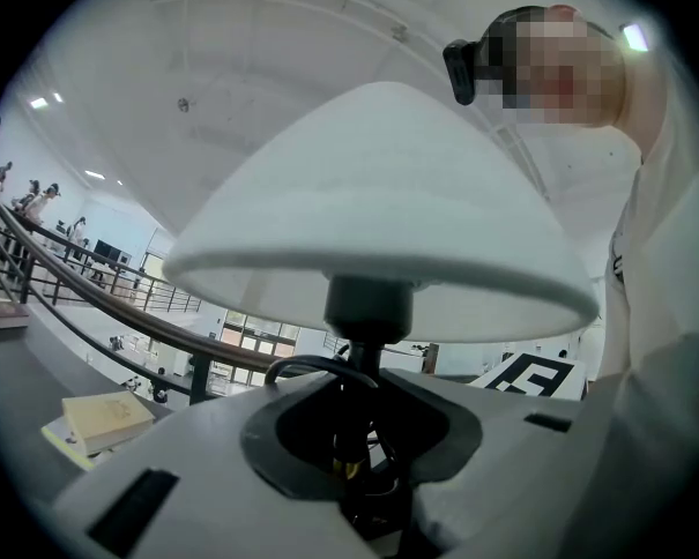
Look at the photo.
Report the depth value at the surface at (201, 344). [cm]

It's roughly 53.0cm from the lens.

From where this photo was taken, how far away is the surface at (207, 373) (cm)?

53.2cm or so.

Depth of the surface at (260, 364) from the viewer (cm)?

The surface at (260, 364) sits about 62.7cm away.

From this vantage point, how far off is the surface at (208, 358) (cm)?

The camera is 53.9cm from the surface at (208, 358).

